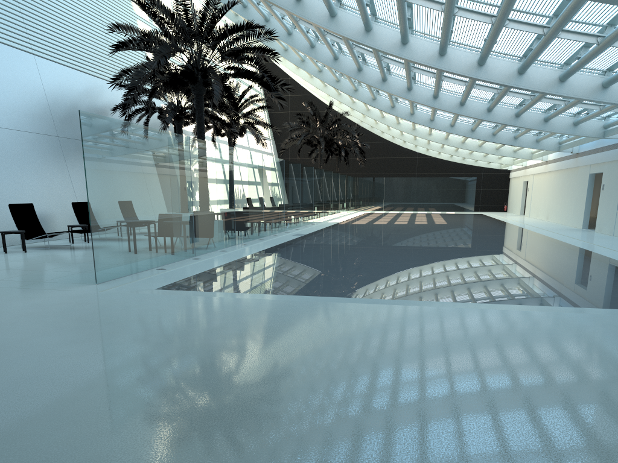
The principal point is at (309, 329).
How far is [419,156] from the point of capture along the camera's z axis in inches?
1664

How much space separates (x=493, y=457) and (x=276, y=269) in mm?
8082

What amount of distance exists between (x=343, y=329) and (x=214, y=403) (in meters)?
2.36

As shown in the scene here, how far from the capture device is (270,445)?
314 centimetres

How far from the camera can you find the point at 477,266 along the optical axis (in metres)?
11.1

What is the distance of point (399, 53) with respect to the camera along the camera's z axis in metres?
12.9

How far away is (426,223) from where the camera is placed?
1061 inches

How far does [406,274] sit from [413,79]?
11697mm

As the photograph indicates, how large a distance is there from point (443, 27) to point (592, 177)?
1430 cm

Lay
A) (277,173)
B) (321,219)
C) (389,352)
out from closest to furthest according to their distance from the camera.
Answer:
(389,352) → (277,173) → (321,219)

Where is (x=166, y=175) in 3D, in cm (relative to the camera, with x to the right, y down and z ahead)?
(-289, -312, 1067)

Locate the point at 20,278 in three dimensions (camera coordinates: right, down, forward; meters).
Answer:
(-4.98, -0.87, 9.09)

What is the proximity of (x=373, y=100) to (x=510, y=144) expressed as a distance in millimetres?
6595

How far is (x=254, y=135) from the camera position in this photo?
1000 inches

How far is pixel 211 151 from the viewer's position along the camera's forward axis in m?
12.9

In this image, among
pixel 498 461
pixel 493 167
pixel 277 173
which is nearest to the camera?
pixel 498 461

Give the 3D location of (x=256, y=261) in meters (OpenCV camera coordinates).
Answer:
(-1.18, -1.53, 11.86)

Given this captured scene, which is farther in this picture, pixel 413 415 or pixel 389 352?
pixel 389 352

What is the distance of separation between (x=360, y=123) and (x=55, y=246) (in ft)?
108

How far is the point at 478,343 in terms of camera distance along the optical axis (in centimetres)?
529

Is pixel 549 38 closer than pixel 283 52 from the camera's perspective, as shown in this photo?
Yes

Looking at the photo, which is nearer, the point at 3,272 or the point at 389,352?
the point at 389,352

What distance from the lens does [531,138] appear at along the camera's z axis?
23.6m
